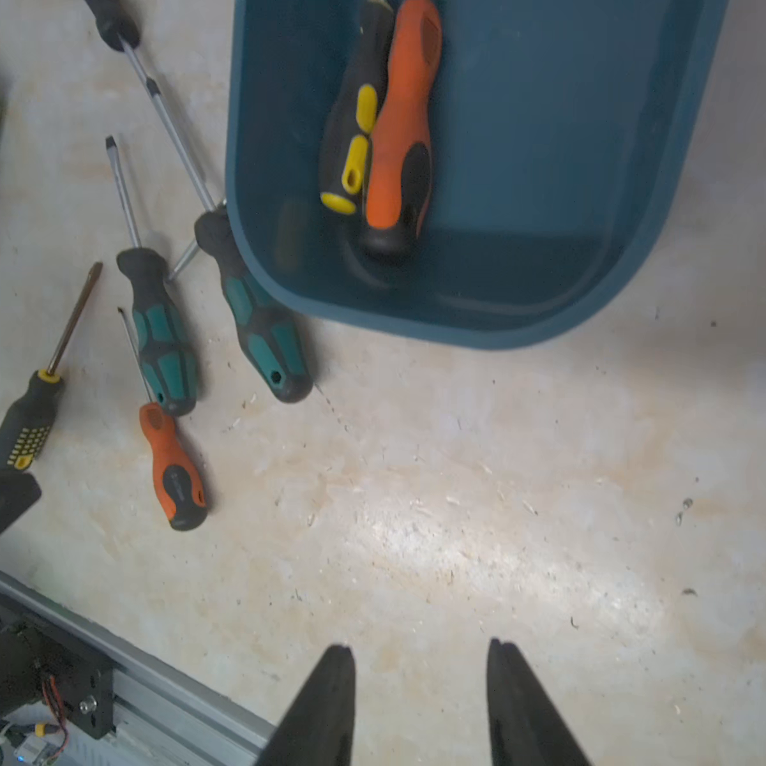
If the orange-handled screwdriver at [398, 193] and the orange screwdriver at [177, 477] are sorted by x with reverse=False, which ends up last, the orange screwdriver at [177, 477] or the orange-handled screwdriver at [398, 193]?
[1] the orange screwdriver
[2] the orange-handled screwdriver
2
From the camera's perspective, should a hand pushing the orange screwdriver at [177, 477] sideways toward the gripper start on its left or right side?
[1] right
[2] left
2
Which direction, left or right, in the camera's frame, would you tell someone to slide the black-and-yellow screwdriver at [28, 421] so it sits level with the gripper side to side?
[1] left
[2] right
2
